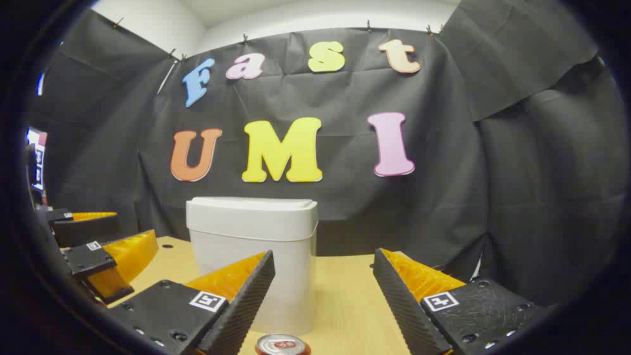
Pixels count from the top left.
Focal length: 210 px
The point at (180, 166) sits 89.5cm from the camera.
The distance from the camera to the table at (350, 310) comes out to 37.6cm.
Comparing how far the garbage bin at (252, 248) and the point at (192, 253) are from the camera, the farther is the point at (192, 253).
